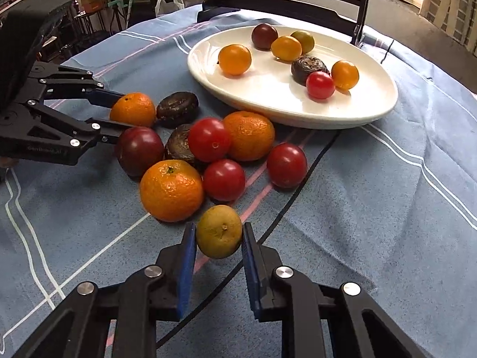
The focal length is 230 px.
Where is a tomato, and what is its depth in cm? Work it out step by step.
Position in the image: (208, 140)
Edge pixels: (200, 119), (217, 160)
Span in the image = √((217 − 200)² + (160 − 119)²) = 44 px
Real span ≈ 2.9 cm
Distance from the camera = focal length × real span / span in the image = 230 × 2.9 / 44 = 15.2 cm
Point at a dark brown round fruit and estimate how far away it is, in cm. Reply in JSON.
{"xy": [263, 34], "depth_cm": 27.7}
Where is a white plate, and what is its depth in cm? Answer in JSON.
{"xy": [267, 89], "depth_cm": 22.9}
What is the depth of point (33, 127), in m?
0.113
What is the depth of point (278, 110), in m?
0.158
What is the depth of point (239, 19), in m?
0.411
